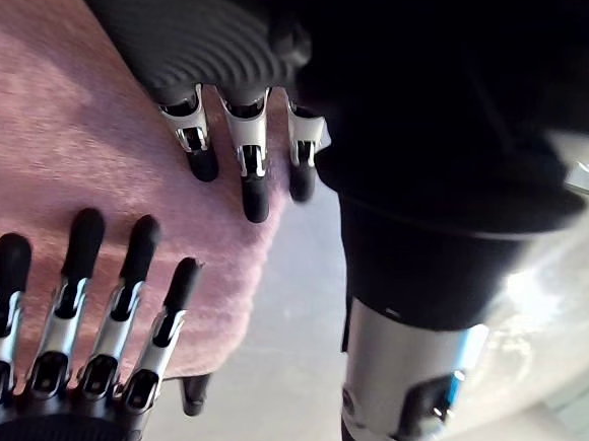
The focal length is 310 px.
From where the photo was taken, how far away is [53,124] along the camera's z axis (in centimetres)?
10.8

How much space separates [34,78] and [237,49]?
0.067m

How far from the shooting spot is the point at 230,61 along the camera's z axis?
92 millimetres

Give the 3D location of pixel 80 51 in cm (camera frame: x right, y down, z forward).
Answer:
(-6.7, -5.3, 10.2)

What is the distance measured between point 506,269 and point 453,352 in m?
0.036

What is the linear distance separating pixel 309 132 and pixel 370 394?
0.422 ft

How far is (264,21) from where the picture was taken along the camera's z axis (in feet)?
0.257

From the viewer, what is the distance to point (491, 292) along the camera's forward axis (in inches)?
3.59

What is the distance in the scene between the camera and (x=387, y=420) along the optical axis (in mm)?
125

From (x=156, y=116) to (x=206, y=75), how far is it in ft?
0.092

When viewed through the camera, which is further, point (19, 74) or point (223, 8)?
point (19, 74)

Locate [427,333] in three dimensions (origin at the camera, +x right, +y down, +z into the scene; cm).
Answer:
(4.5, 3.8, 10.1)

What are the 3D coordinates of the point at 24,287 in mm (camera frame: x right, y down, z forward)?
(-98, 25, 117)

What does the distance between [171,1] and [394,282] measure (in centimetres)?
9.8

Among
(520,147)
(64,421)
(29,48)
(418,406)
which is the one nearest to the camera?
(520,147)

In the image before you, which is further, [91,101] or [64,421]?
[64,421]

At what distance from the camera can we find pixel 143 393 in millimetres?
159

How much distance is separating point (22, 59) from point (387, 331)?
14.5 centimetres

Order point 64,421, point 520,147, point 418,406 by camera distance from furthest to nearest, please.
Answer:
1. point 64,421
2. point 418,406
3. point 520,147

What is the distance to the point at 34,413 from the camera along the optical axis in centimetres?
14.2

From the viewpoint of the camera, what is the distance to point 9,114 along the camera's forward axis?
0.337 ft

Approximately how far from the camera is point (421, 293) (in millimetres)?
95
